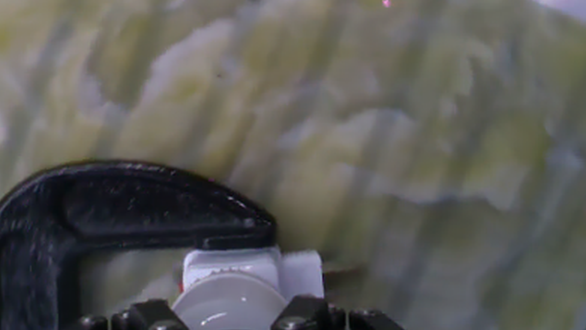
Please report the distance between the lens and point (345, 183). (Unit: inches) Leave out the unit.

12.7

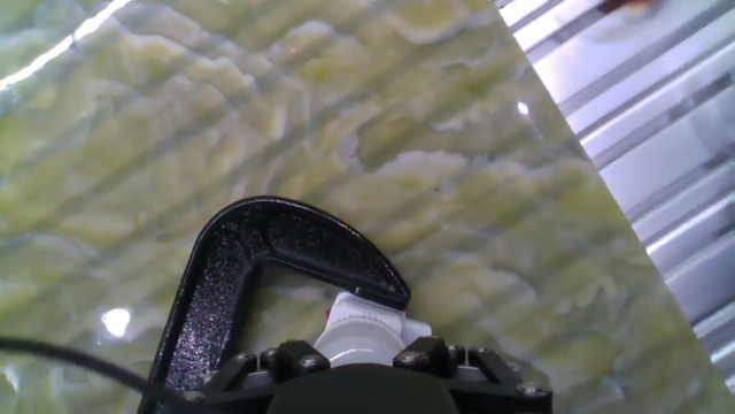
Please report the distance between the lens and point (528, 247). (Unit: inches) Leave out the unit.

13.0

